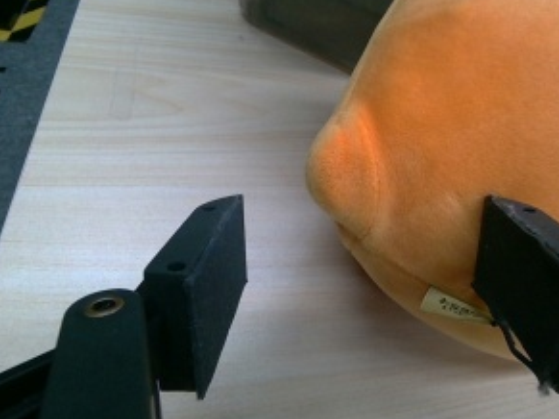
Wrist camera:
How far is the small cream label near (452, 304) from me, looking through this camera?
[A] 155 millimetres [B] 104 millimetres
[B] 104 millimetres
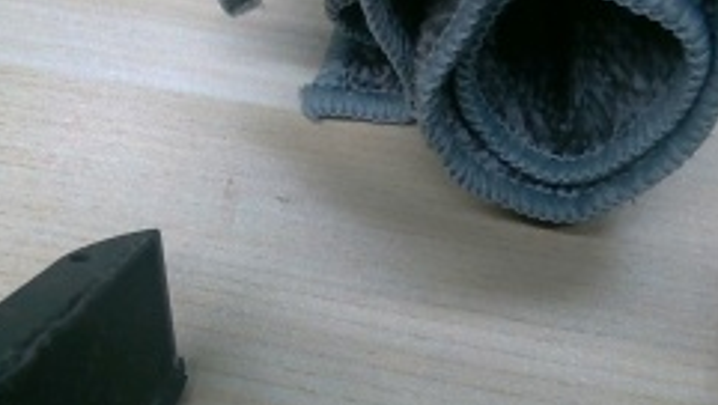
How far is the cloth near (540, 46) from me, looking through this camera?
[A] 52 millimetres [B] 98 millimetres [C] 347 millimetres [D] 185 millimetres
[B] 98 millimetres
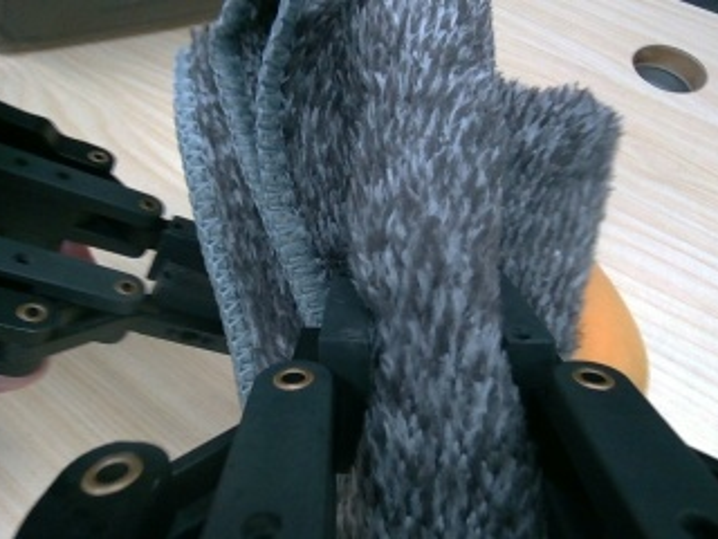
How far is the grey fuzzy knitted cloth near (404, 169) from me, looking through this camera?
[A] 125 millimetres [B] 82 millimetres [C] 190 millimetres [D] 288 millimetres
[B] 82 millimetres
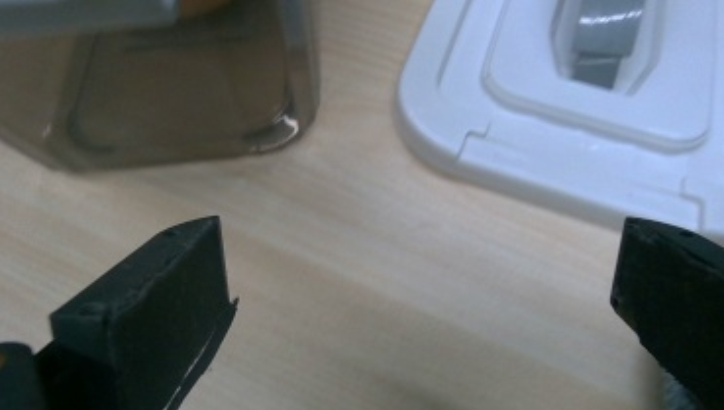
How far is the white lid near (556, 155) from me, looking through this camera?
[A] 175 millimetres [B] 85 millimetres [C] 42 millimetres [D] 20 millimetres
[A] 175 millimetres
